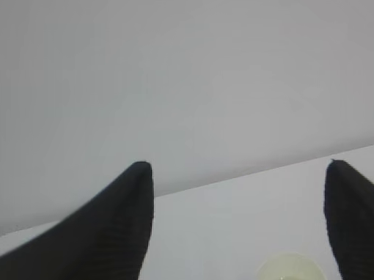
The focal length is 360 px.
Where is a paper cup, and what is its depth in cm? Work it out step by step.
Location: (291, 269)
Edge pixels: (261, 267), (318, 267)
Size in pixels = 318 - 261 = 57 px
Physical size ≈ 5.5 cm
Depth = focal length * physical size / size in pixels = 360 * 5.5 / 57 = 34.7 cm
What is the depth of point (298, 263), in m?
0.35
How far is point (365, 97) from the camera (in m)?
0.60
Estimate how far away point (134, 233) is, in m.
0.10
